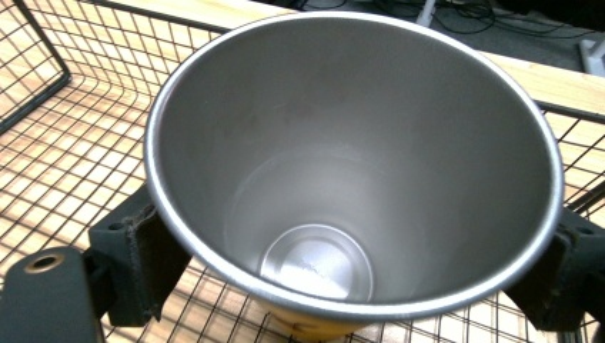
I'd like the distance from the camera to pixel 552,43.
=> It's roughly 1.398 m from the lens.
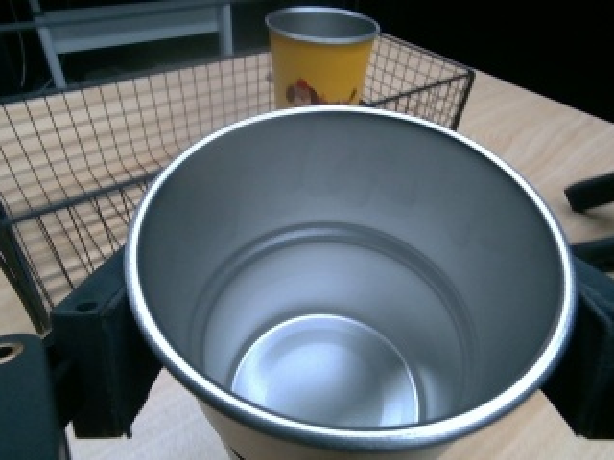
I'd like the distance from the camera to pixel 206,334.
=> It's roughly 0.097 m from the lens.
